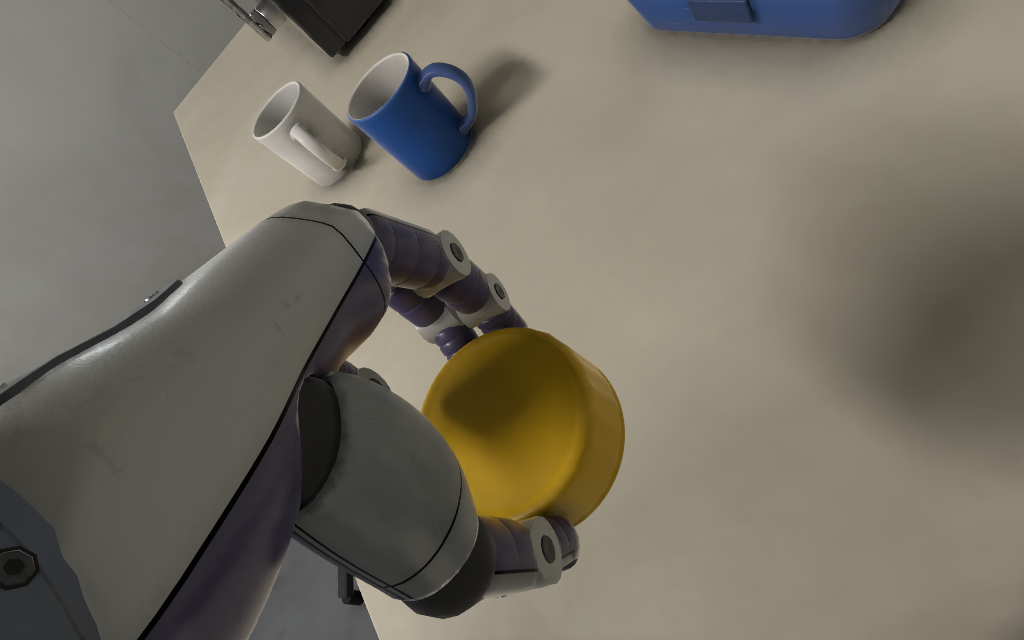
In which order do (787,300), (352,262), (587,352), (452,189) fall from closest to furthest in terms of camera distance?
(352,262)
(787,300)
(587,352)
(452,189)

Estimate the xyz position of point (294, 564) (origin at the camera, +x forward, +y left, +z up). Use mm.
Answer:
(1583, 574, -645)

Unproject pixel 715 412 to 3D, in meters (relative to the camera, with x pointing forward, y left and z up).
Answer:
(0.337, -0.114, -0.052)

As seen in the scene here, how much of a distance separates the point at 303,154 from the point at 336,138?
0.042m

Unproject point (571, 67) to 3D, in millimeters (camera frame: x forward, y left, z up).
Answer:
(554, -55, 233)

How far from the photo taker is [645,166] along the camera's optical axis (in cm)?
44.8

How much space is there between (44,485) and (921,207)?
38.2cm

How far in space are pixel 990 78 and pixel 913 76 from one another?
0.038 m

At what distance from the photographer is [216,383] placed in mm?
80

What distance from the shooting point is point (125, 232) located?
1.938 meters

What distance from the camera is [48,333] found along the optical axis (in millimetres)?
1979

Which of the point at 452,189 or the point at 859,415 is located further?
the point at 452,189

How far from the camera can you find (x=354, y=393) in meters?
0.100

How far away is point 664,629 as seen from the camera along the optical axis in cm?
30.4

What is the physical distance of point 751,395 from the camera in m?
0.330

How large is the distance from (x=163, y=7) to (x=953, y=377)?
2.053 meters

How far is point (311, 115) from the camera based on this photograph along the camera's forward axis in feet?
2.162

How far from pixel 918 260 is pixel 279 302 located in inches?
12.95

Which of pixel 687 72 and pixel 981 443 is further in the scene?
pixel 687 72

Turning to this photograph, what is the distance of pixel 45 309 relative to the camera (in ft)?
6.355

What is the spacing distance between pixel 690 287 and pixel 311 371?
320 millimetres

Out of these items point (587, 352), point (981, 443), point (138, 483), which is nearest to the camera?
point (138, 483)

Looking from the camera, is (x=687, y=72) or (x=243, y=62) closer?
(x=687, y=72)
